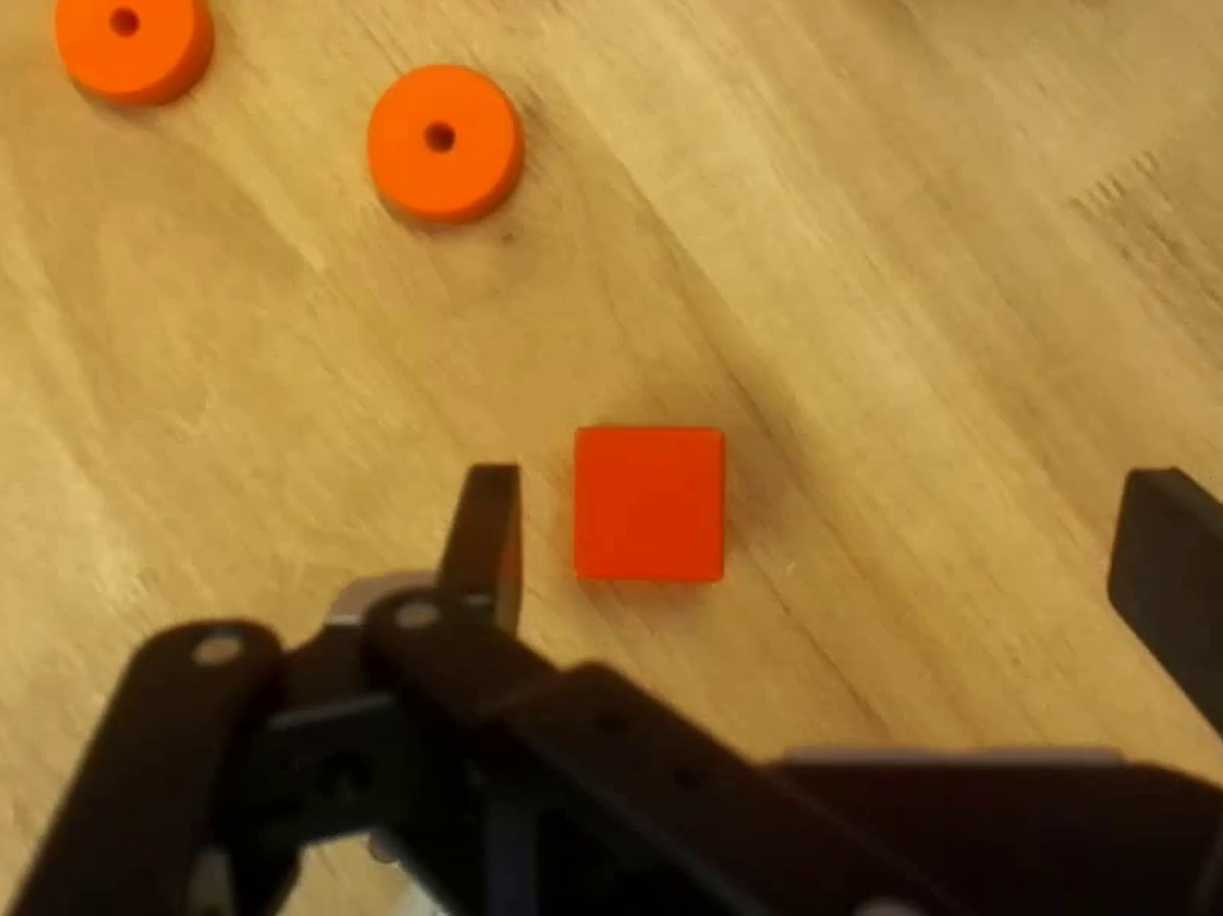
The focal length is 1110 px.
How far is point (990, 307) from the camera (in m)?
0.263
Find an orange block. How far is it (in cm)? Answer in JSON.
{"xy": [645, 466], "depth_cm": 23.8}
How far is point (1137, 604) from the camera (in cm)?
15.4
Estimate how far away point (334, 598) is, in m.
0.272
